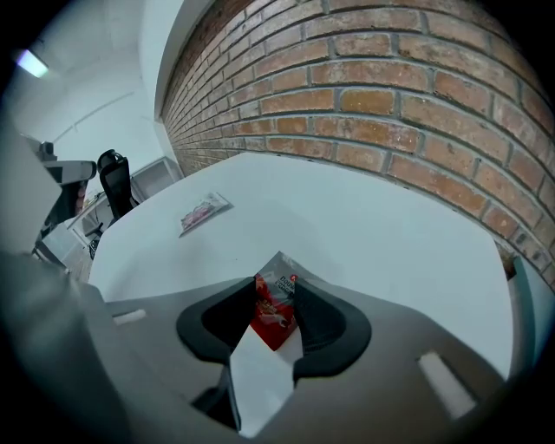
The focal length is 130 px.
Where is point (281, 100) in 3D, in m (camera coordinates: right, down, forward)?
(0.011, -0.320, 0.278)

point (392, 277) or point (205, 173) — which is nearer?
point (392, 277)

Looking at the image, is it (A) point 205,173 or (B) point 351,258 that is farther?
(A) point 205,173

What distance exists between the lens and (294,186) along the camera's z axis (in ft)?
0.792

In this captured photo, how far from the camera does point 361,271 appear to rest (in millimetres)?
108

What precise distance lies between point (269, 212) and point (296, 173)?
5.63 inches

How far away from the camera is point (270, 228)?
16.6cm

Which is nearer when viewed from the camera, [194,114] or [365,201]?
[365,201]

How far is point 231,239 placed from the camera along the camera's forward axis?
15.8 cm

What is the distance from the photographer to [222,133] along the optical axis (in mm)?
547

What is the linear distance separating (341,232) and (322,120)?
10.50 inches

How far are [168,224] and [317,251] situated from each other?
0.251 m

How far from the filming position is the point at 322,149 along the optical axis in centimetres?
29.6

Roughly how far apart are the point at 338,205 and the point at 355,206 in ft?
0.088

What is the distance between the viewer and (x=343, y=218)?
0.163 meters

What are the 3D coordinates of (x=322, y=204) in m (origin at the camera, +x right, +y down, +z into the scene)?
(0.069, -0.023, 0.192)

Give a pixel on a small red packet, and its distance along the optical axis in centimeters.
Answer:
(274, 306), 9.5 centimeters

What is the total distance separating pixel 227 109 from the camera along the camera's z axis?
0.427m
